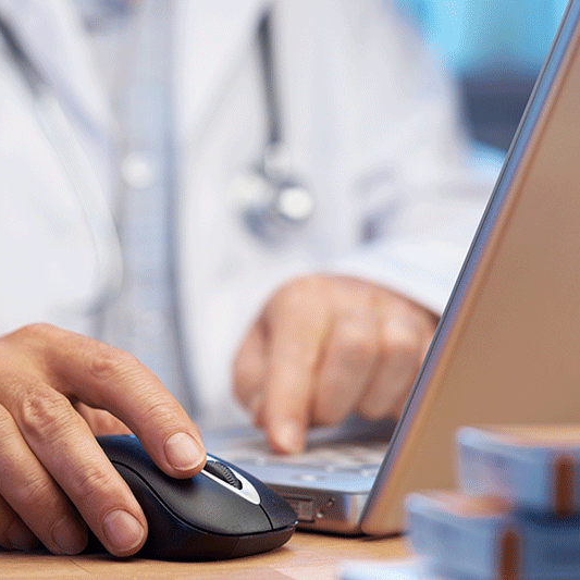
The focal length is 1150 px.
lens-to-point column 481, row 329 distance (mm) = 426
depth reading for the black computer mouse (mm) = 454
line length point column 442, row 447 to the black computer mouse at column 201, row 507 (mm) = 96
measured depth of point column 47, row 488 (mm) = 471
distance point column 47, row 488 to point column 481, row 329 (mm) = 184
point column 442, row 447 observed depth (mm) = 441
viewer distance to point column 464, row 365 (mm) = 431
